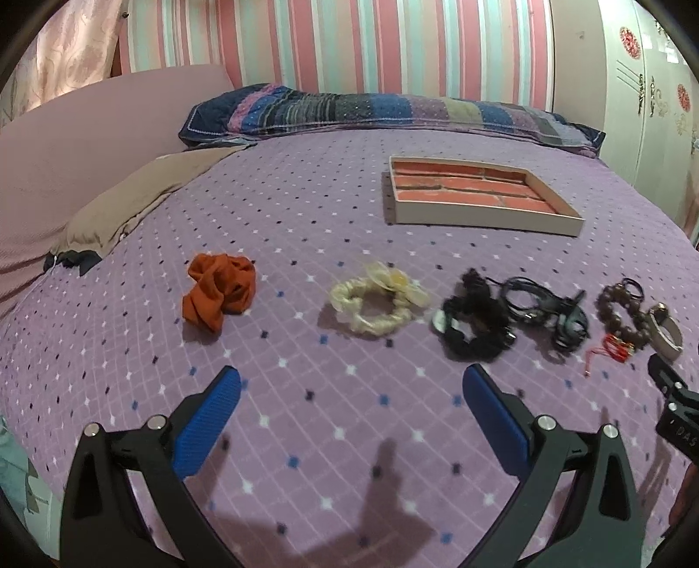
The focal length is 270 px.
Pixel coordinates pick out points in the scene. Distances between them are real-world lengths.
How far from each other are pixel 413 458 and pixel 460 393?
0.06 meters

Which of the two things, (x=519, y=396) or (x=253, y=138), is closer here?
(x=519, y=396)

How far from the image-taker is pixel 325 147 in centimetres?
76.5

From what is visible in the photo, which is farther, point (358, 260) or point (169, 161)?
point (169, 161)

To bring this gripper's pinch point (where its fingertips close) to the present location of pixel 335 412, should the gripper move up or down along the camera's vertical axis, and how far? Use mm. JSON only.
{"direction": "down", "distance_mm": 52}

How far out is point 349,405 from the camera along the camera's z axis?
0.18m

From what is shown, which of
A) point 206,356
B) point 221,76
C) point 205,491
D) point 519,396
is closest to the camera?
point 205,491

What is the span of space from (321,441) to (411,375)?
8.1 cm

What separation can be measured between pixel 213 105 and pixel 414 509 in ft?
5.30

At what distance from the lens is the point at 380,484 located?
13.6 cm

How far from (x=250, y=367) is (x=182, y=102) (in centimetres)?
150.8

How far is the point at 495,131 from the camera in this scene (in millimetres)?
931

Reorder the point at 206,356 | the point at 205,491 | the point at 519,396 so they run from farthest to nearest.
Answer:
1. the point at 206,356
2. the point at 519,396
3. the point at 205,491

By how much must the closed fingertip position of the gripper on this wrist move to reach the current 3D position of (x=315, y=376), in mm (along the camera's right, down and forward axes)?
(-27, 33, 64)

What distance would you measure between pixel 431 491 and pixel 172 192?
834 mm

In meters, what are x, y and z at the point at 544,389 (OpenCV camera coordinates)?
(0.156, 0.082, 0.164)

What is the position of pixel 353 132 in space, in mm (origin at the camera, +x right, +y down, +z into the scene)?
(12, -617, 952)

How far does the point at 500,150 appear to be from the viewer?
732mm

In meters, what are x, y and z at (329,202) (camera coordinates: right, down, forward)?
(-0.035, -0.141, 0.433)

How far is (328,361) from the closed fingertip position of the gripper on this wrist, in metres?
0.08

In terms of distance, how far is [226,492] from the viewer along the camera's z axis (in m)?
0.13

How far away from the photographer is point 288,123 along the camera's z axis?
100.9cm

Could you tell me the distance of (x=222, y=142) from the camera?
36.81 inches

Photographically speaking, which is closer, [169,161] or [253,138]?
[169,161]

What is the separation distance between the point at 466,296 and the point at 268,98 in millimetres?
1483

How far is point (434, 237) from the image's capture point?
1.099ft

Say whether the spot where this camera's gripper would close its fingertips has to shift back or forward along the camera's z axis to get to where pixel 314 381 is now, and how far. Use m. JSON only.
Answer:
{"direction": "forward", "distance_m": 0.061}
